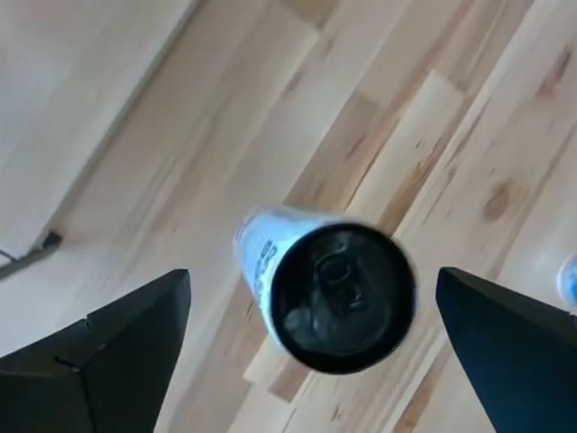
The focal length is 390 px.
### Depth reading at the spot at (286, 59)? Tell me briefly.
Looks like 287 mm.

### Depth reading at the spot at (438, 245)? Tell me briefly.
Somewhere near 318 mm.

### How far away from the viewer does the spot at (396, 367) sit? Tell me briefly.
About 316 mm from the camera.

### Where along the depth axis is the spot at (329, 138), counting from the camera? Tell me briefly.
Maybe 297 mm.

